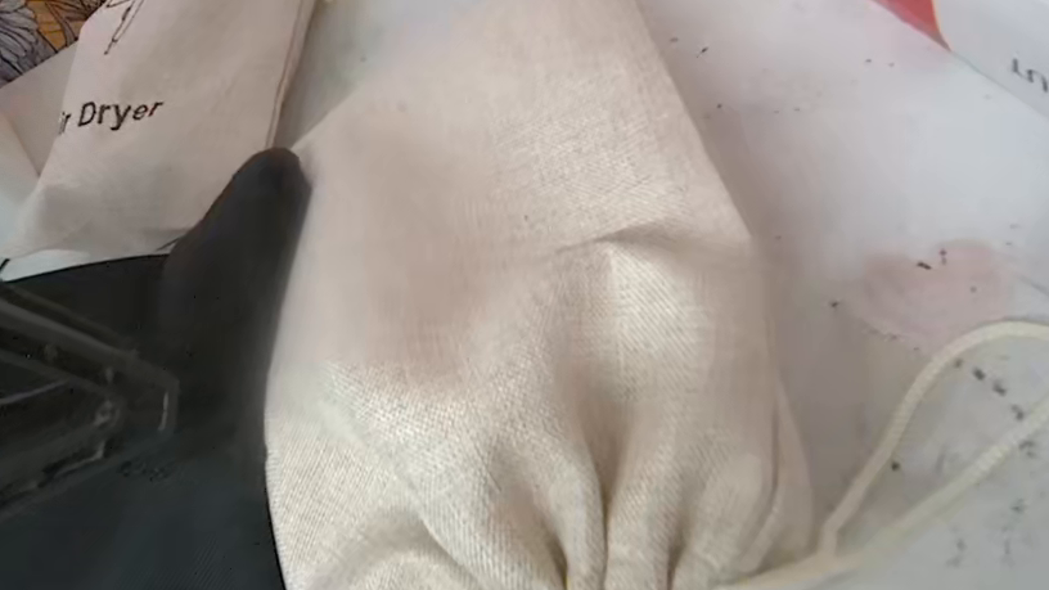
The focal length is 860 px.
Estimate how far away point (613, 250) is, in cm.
20.8
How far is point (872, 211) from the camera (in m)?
0.252
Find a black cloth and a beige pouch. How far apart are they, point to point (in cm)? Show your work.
Black cloth: pixel (135, 563), depth ≈ 24.8 cm
Beige pouch: pixel (537, 467), depth ≈ 18.3 cm
Offset across the image ≈ 11.6 cm
Depth offset = 24.8 - 18.3 = 6.5 cm
Distance = √(offset across the image² + depth offset²) = √(11.6² + 6.5²) = 13.3 cm
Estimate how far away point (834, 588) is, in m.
0.211
